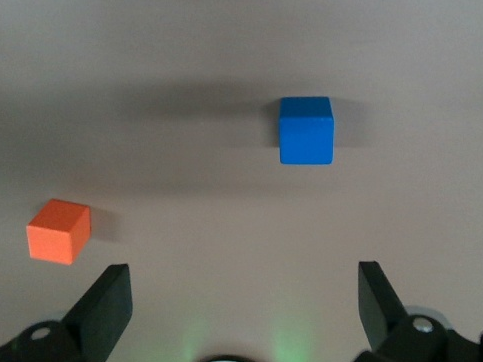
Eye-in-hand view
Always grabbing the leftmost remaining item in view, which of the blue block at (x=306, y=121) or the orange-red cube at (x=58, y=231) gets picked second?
the blue block
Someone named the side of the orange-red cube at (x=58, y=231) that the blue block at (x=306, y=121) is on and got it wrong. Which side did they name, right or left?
left
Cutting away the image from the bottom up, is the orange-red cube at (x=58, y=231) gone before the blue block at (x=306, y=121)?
yes
